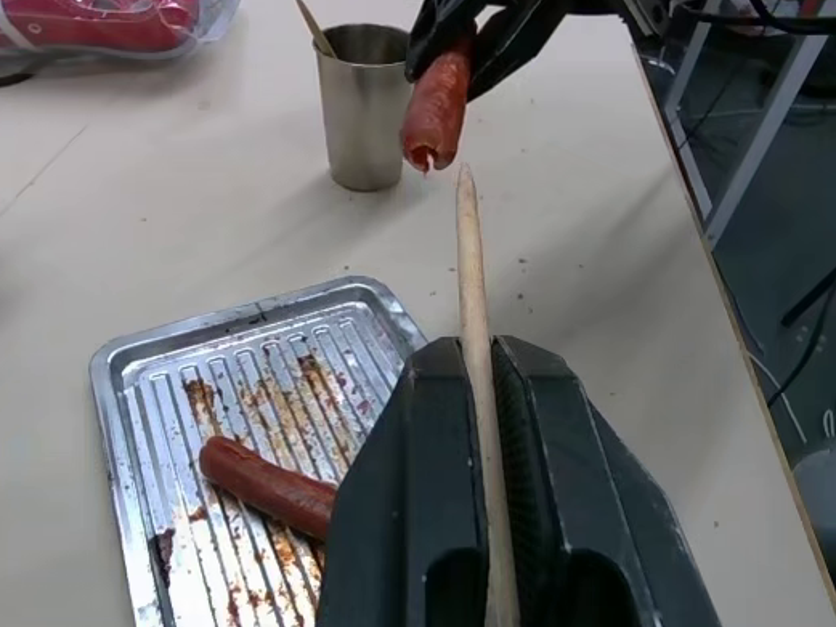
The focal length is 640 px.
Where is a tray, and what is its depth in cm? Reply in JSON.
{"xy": [291, 372], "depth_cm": 28.2}
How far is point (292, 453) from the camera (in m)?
0.252
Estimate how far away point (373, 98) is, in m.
0.358
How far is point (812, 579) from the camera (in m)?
0.242
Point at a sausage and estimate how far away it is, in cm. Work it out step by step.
Pixel: (300, 501)
Endpoints: (256, 508), (276, 466)
Apparent size = sqrt((276 - 256)^2 + (508 - 466)^2) = 47 px
Physical size ≈ 1.6 cm
Depth = focal length * physical size / apparent size = 640 * 1.6 / 47 = 21.8 cm
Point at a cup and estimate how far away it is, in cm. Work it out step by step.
Pixel: (365, 90)
Endpoints: (361, 24), (366, 189)
Apparent size = sqrt((366 - 361)^2 + (189 - 24)^2) = 165 px
Physical size ≈ 9.6 cm
Depth = focal length * physical size / apparent size = 640 * 9.6 / 165 = 37.2 cm
